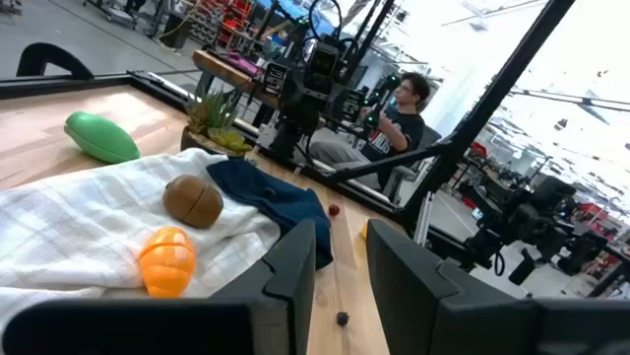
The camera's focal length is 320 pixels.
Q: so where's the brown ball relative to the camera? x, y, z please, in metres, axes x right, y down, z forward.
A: (-0.140, 0.020, 0.354)
